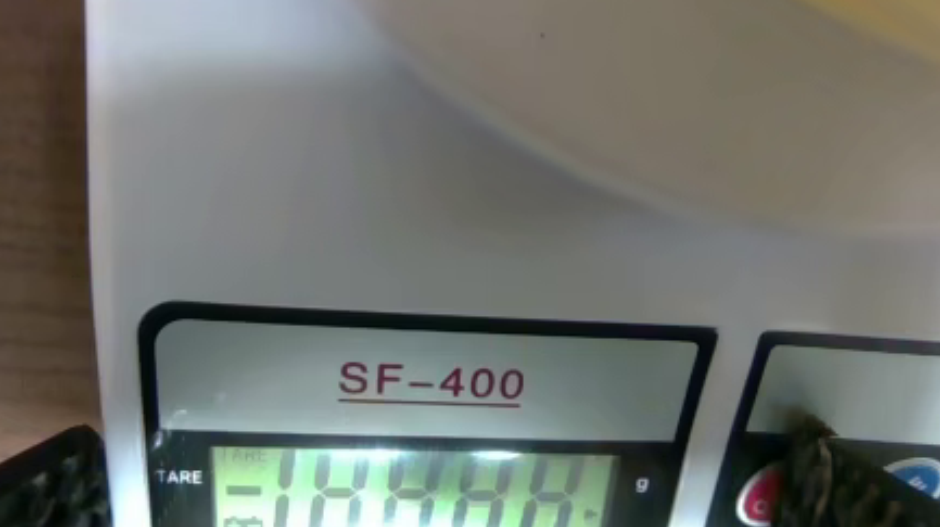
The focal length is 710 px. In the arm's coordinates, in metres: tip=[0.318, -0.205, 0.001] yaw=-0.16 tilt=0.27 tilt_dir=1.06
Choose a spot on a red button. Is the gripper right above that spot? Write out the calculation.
Red button: at (760, 493)
Spot straight below the gripper: (452, 482)
Error right in the picture ~ 0.041 m
Error up in the picture ~ -0.001 m
Picture right, in the arm's axes = (cos(yaw), sin(yaw)) = (cos(-0.16), sin(-0.16)) = (0.987, -0.159)
Picture up, in the arm's axes = (-sin(yaw), cos(yaw)) = (0.159, 0.987)
Move = error right * picture right + error up * picture up = 0.041 * (0.987, -0.159) + (-0.001) * (0.159, 0.987) = (0.040, -0.008) m
Target = tip + move = (0.318, -0.205) + (0.040, -0.008) = (0.358, -0.213) m
Length of the move = sqrt(0.040**2 + (-0.008)**2) = 0.041 m
Lined up (within 0.02 m)? 0.041 >= 0.02, so no
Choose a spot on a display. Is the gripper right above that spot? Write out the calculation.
Display: at (402, 504)
Spot straight below the gripper: (452, 482)
Error right in the picture ~ -0.007 m
Error up in the picture ~ 0.000 m
Picture right, in the arm's axes = (cos(yaw), sin(yaw)) = (cos(-0.16), sin(-0.16)) = (0.987, -0.159)
Picture up, in the arm's axes = (-sin(yaw), cos(yaw)) = (0.159, 0.987)
Move = error right * picture right + error up * picture up = -0.007 * (0.987, -0.159) + 0.000 * (0.159, 0.987) = (-0.007, 0.001) m
Target = tip + move = (0.318, -0.205) + (-0.007, 0.001) = (0.311, -0.204) m
Length of the move = sqrt((-0.007)**2 + 0.001**2) = 0.007 m
Lined up (within 0.02 m)? 0.007 < 0.02, so yes
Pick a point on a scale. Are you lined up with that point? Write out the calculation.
Scale: at (456, 365)
Spot straight below the gripper: (452, 482)
Error right in the picture ~ -0.001 m
Error up in the picture ~ 0.020 m
Picture right, in the arm's axes = (cos(yaw), sin(yaw)) = (cos(-0.16), sin(-0.16)) = (0.987, -0.159)
Picture up, in the arm's axes = (-sin(yaw), cos(yaw)) = (0.159, 0.987)
Move = error right * picture right + error up * picture up = -0.001 * (0.987, -0.159) + 0.020 * (0.159, 0.987) = (0.002, 0.020) m
Target = tip + move = (0.318, -0.205) + (0.002, 0.020) = (0.320, -0.185) m
Length of the move = sqrt(0.002**2 + 0.020**2) = 0.02010 m
Lined up (within 0.02 m)? 0.02010 >= 0.02, so no
